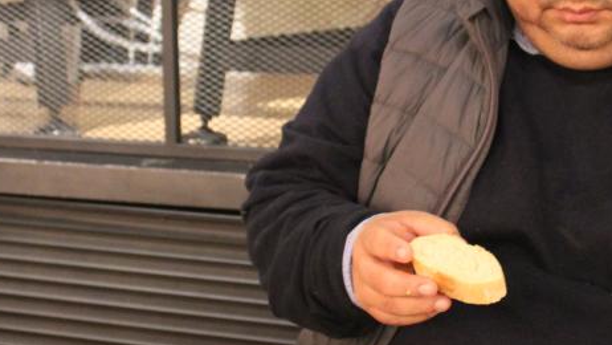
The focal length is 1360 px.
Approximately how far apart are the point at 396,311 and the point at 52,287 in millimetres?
1112

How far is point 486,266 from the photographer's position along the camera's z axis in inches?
39.9

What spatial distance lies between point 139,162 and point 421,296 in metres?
1.05

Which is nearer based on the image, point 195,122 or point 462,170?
point 462,170

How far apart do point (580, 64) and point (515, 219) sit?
150 millimetres

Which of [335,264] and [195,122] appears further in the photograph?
[195,122]

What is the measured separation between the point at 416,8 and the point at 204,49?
27.9 inches

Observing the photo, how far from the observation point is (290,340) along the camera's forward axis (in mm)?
1969

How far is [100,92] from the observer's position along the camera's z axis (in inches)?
80.7

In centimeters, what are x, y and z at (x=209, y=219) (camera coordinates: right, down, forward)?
(-14, 7, 198)

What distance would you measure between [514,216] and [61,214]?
3.38ft

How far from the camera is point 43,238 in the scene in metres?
2.09

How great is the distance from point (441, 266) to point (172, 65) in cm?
104

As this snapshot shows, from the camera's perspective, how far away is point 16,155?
6.78 ft

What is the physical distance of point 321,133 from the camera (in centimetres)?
131

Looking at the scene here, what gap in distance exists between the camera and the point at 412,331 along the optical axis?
4.03ft

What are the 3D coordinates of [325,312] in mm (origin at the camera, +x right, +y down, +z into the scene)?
(17, 123, 1199)

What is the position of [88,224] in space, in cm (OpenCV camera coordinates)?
(-32, 8, 206)

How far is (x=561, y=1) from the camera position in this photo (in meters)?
1.10

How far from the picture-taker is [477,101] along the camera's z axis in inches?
48.4

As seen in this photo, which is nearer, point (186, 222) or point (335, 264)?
point (335, 264)
